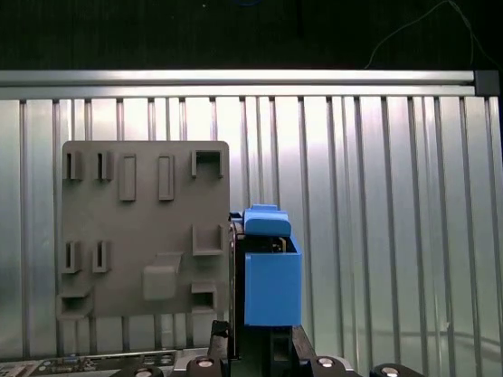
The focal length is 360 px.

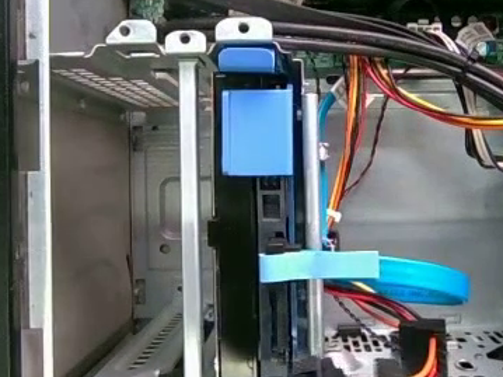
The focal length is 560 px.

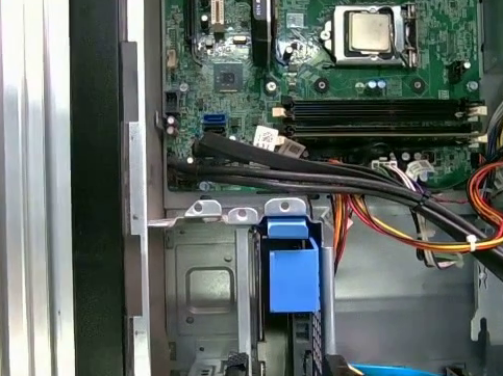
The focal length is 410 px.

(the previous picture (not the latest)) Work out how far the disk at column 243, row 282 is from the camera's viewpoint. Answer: Around 17.4 centimeters.
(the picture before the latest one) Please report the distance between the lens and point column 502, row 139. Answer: The depth is 30.5 centimeters.
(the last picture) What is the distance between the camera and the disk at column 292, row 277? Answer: The camera is 16.9 centimeters from the disk at column 292, row 277.
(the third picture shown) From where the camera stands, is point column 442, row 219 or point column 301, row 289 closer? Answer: Point column 301, row 289 is in front.
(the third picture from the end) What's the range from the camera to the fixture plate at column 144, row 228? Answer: 44.0 centimeters, roughly.
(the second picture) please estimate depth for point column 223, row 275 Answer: The depth is 17.4 centimeters.
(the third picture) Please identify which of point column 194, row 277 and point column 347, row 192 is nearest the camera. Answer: Point column 347, row 192 is closest.
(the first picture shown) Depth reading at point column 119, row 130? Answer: I'd estimate 45.0 centimeters.
